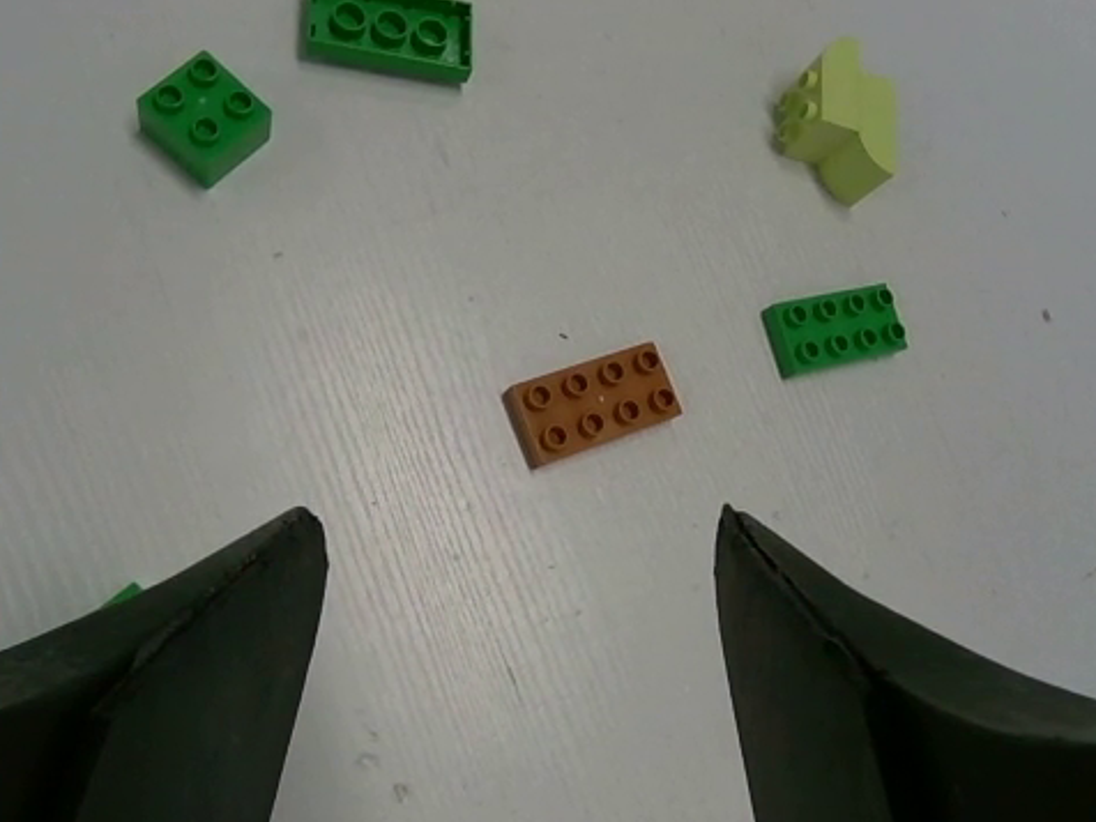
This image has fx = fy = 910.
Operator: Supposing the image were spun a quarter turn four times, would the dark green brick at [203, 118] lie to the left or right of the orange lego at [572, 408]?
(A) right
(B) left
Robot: B
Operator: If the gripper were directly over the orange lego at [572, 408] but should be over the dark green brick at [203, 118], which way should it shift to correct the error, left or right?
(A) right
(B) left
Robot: B
